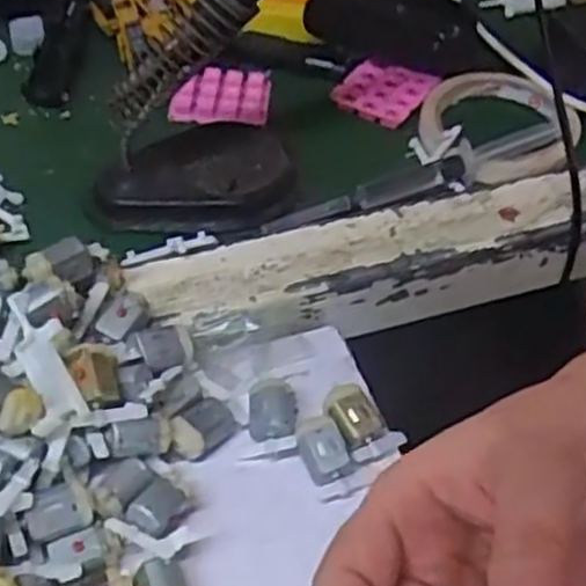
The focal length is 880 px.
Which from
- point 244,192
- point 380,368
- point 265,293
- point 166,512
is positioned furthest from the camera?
point 380,368

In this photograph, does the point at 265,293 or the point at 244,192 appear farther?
the point at 244,192

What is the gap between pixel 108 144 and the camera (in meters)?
0.519

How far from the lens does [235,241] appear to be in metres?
0.477

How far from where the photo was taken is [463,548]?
27.2 cm

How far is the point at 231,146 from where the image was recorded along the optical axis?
519 mm

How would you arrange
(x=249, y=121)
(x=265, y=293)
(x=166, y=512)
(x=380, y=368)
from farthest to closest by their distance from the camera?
(x=380, y=368) → (x=249, y=121) → (x=265, y=293) → (x=166, y=512)

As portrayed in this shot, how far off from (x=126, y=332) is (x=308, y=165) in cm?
16.6

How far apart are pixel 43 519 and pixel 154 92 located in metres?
0.218

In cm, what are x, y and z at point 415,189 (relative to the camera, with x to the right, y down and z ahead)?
(6.8, -5.8, 49.7)

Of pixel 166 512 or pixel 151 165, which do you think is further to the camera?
pixel 151 165

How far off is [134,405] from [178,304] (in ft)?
0.253

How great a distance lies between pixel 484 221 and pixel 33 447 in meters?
0.265

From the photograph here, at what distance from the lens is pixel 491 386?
750mm

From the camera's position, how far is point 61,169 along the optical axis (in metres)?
0.514

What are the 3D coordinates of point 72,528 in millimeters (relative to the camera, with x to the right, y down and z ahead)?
(-87, 92, 339)

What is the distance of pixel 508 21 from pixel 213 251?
330 mm

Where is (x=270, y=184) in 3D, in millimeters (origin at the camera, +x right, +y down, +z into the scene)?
(-13, -59, 491)

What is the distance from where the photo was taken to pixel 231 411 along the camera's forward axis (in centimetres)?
39.4

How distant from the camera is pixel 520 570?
0.747 ft

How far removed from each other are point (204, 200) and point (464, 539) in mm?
262

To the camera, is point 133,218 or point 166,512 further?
point 133,218

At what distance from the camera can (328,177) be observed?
50.2 centimetres
